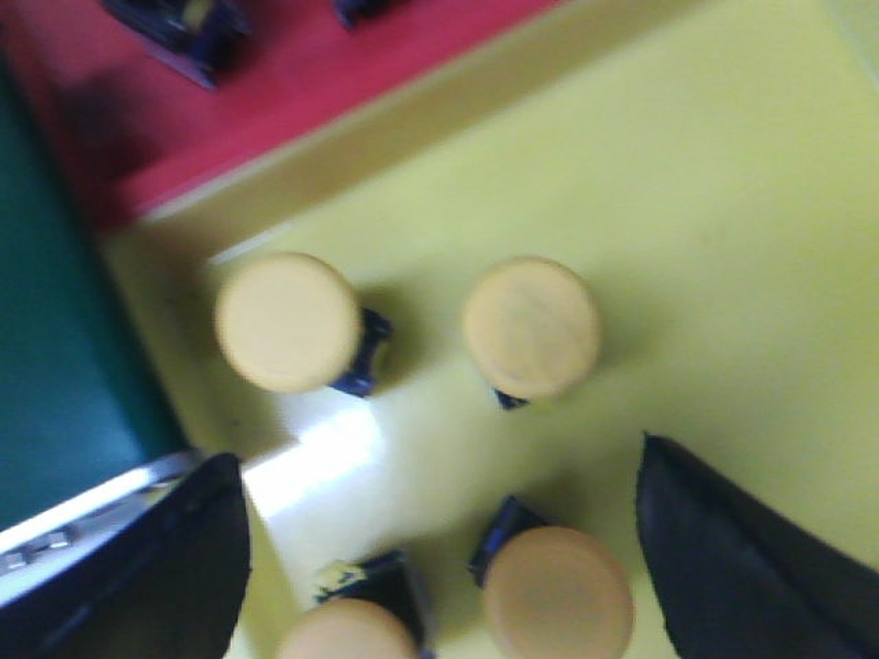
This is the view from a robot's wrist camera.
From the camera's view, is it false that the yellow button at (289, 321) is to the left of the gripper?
No
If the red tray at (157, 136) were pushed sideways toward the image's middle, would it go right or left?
Right
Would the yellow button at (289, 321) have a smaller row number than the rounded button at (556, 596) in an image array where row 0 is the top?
Yes
